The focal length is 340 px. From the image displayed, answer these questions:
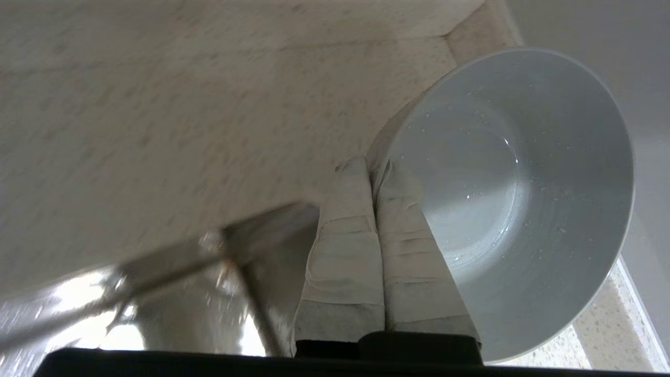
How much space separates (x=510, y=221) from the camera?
0.198 meters

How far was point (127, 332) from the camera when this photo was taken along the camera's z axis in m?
0.313

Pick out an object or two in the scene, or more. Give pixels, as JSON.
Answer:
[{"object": "white bowl", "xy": [518, 199]}]

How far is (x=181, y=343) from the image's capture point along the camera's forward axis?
1.077 ft
